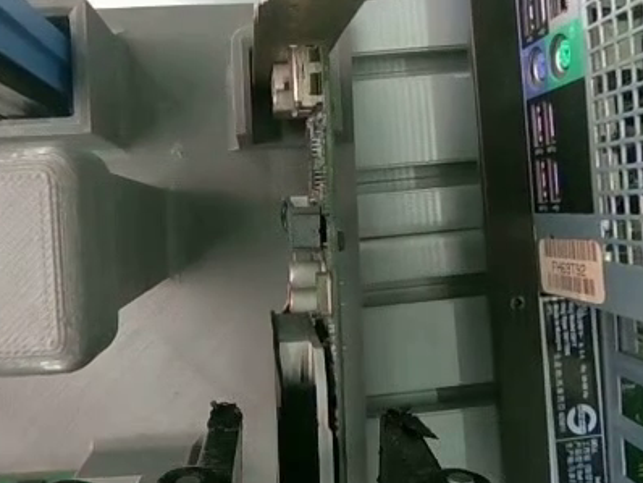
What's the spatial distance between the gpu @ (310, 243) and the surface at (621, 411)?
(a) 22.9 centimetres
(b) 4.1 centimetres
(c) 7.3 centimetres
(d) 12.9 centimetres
d
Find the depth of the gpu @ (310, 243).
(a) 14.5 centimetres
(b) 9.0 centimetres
a
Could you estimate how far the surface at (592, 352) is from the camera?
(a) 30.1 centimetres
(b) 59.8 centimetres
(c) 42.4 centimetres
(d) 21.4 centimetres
d
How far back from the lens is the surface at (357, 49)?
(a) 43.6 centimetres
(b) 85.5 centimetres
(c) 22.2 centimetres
c
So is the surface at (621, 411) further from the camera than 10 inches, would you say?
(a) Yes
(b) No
b
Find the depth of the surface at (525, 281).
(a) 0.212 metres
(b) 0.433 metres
a
